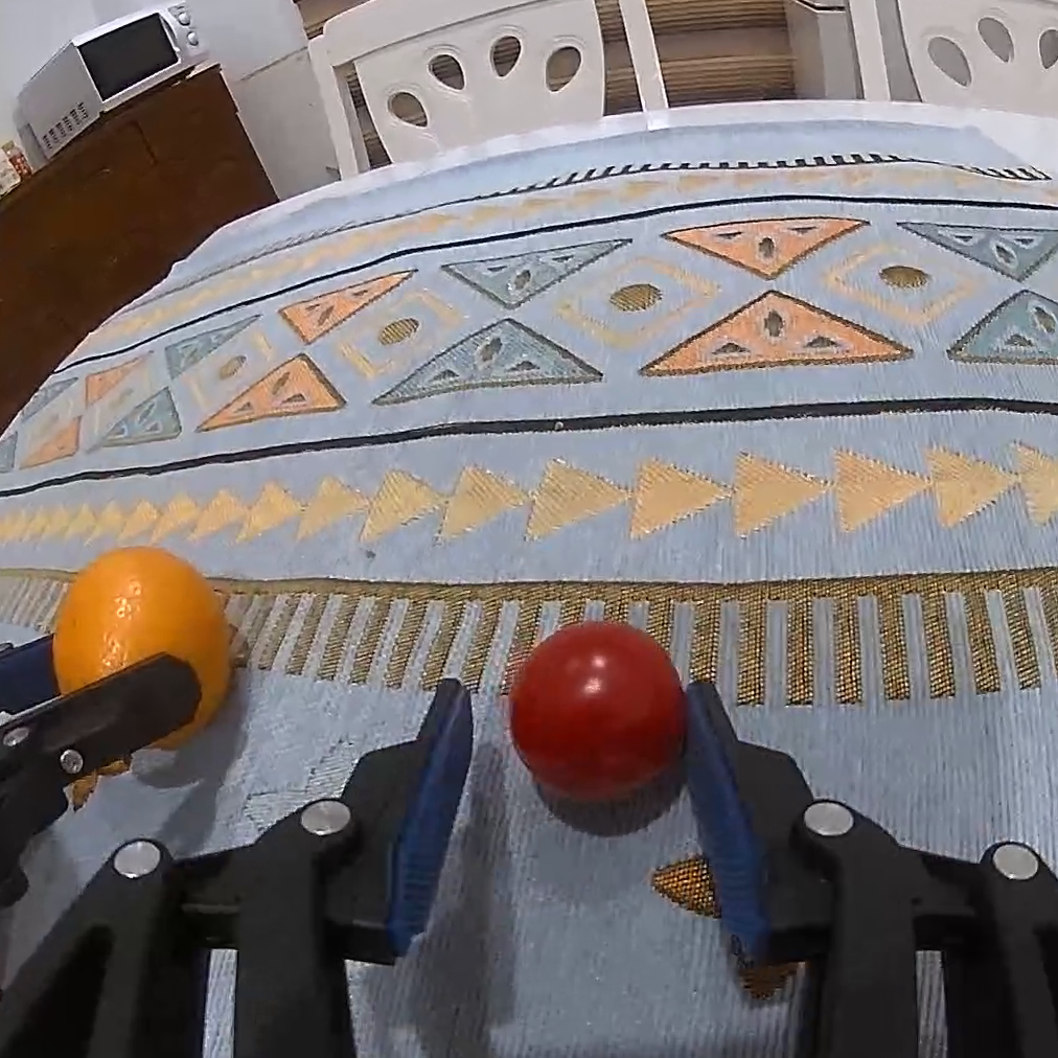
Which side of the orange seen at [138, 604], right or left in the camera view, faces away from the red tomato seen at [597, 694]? Left
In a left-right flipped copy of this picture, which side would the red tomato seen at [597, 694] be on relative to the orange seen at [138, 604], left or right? Left
